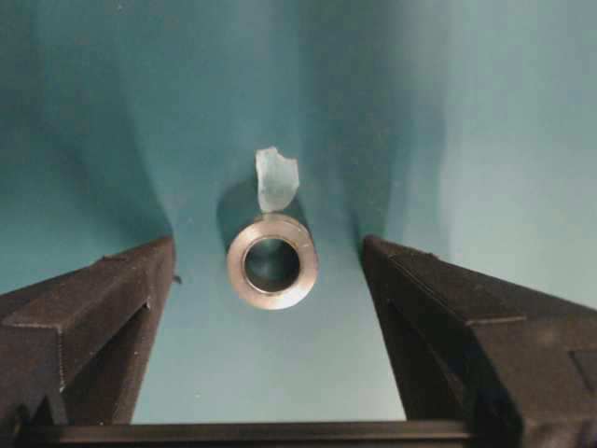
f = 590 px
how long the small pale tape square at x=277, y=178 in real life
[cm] 1.8 cm
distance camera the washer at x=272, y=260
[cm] 17.3 cm
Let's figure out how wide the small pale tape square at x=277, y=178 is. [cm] 1.2 cm
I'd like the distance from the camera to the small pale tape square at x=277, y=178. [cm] 16.8 cm
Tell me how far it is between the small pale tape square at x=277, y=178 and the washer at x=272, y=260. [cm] 2.4 cm
